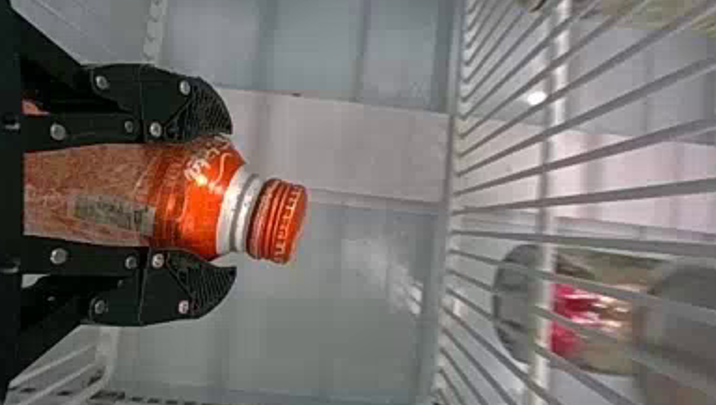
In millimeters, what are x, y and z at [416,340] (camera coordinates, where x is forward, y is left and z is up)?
(377, -54, -128)

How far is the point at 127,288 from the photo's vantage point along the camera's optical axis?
0.405 ft

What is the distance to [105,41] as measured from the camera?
340 millimetres

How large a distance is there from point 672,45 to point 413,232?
32.7 cm

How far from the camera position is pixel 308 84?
15.24 inches

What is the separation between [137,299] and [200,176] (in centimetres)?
4.7

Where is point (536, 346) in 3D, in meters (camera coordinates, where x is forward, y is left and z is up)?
(0.189, -0.083, -0.067)

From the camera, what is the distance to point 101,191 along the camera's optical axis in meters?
0.142

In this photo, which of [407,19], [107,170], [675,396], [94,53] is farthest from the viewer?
[407,19]

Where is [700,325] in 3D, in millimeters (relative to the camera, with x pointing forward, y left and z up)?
(110, -94, -34)

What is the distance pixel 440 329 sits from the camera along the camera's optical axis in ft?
1.141

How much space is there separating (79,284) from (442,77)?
35.3 centimetres

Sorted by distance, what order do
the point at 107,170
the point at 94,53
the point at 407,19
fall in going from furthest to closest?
the point at 407,19 → the point at 94,53 → the point at 107,170

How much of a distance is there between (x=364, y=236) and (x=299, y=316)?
0.094m

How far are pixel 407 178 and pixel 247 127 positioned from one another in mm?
153

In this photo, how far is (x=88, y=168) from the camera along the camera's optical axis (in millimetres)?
142

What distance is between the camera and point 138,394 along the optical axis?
0.337m

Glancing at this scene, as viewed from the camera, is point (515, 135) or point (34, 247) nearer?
point (34, 247)

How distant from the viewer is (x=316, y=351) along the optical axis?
0.372 metres

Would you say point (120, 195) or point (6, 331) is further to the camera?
point (120, 195)

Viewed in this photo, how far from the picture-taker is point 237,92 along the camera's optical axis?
0.369 metres

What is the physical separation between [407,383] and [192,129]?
31.2 cm

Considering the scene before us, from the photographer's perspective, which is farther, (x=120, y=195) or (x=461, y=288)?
(x=461, y=288)
